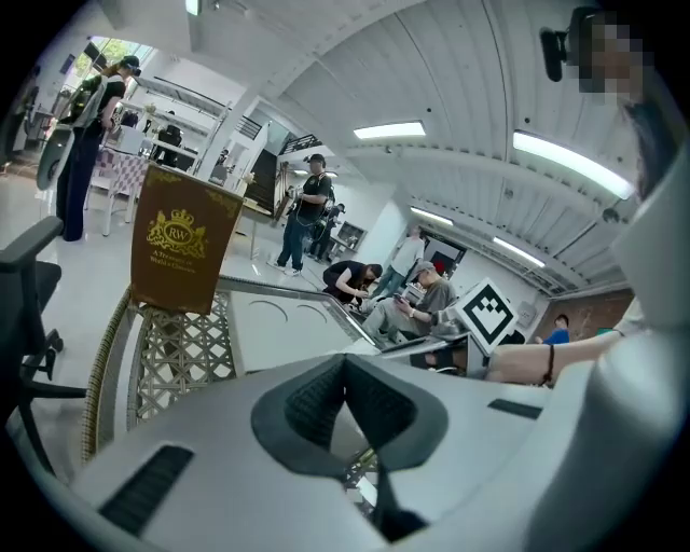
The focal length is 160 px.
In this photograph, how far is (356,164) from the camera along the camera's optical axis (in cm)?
370.7

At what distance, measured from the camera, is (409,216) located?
175.75 inches

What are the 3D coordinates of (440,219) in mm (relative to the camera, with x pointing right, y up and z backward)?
(2293, 1316, -3408)

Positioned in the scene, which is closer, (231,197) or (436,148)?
(231,197)

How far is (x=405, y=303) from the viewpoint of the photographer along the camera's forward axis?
1.435 meters

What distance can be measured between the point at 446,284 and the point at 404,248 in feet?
5.258

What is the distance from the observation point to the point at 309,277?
8.972ft

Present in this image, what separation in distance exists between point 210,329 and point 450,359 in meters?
0.379

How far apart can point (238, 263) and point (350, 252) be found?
9.325 ft

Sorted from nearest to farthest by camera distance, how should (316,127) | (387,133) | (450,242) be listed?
1. (387,133)
2. (316,127)
3. (450,242)

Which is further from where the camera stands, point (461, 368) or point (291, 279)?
point (291, 279)

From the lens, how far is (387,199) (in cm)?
386.1

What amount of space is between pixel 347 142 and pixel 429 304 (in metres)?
3.766

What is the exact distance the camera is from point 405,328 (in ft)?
4.577

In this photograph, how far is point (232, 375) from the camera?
0.651 ft

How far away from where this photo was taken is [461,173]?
83.91 inches

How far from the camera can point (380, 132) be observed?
178.0 cm

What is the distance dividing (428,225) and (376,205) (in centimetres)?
190.2

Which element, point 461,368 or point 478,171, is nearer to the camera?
point 461,368

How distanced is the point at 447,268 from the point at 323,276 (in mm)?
4248

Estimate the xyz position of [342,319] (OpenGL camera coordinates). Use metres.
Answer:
(-0.004, -0.158, -0.561)

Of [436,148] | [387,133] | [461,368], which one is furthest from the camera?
[436,148]

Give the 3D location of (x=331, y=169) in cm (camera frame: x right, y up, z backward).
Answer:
(-39.3, 350.0, -485.1)
